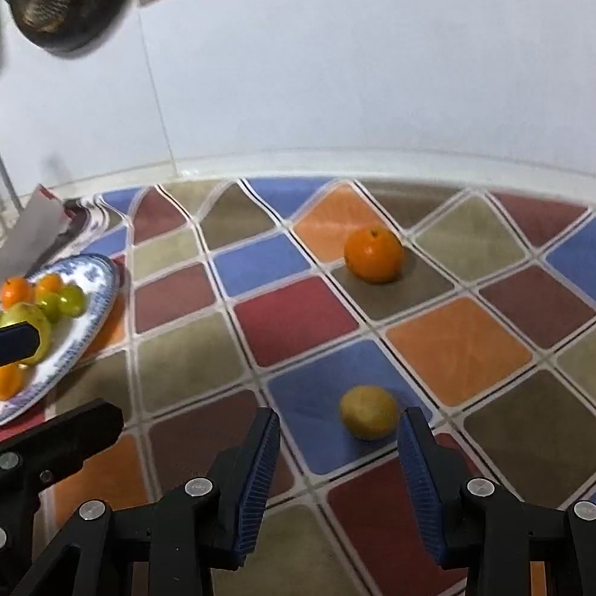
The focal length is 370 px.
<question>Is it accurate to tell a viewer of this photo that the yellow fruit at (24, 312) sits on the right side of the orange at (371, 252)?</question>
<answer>no</answer>
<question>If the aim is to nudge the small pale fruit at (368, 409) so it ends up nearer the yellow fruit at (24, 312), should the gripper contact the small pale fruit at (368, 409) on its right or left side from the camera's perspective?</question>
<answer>right</answer>
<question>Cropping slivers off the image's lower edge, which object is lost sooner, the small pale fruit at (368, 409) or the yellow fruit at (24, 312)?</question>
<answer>the small pale fruit</answer>
